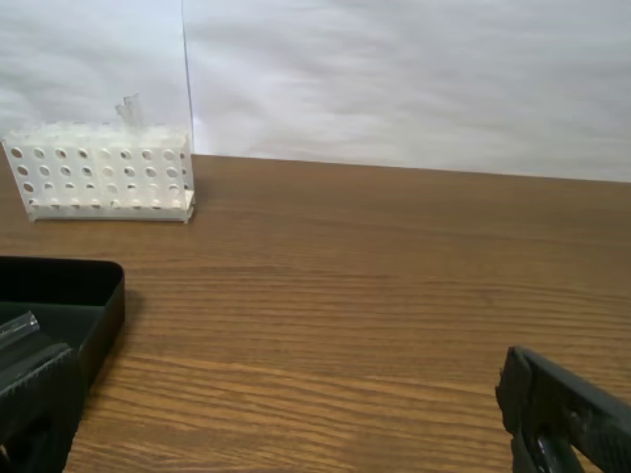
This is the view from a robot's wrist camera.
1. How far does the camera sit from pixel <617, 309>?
Pixel <617, 309> is at a depth of 39 centimetres.
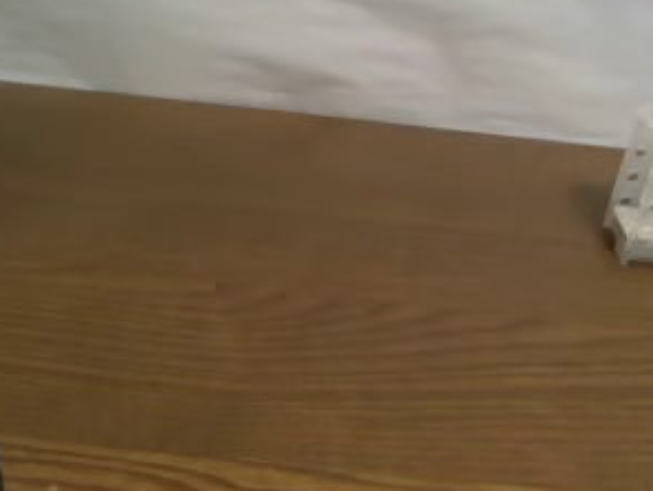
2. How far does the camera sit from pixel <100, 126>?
Pixel <100, 126> is at a depth of 58 centimetres.
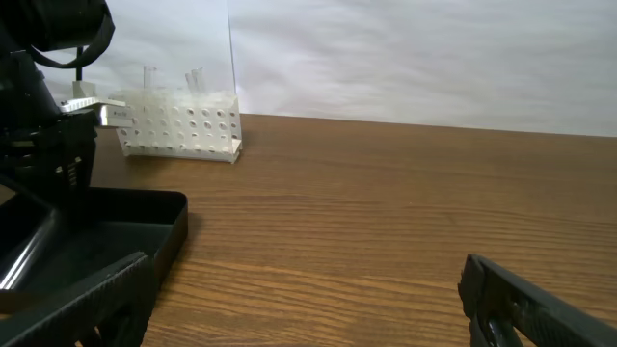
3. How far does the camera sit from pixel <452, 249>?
Pixel <452, 249> is at a depth of 34 centimetres.
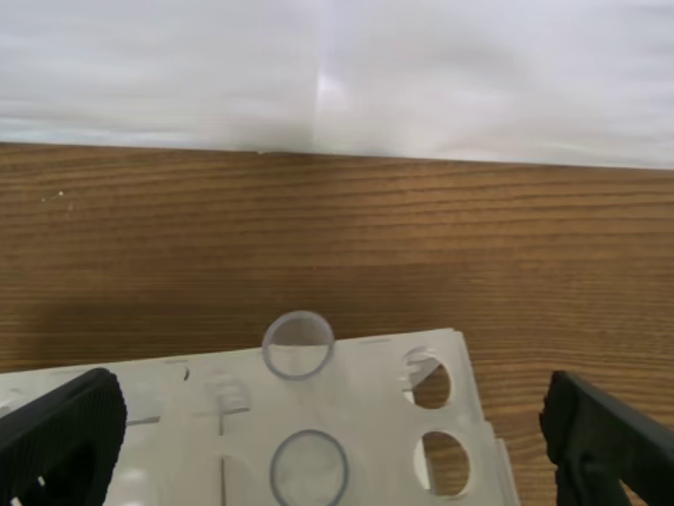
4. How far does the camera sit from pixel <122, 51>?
Pixel <122, 51> is at a depth of 23 centimetres.
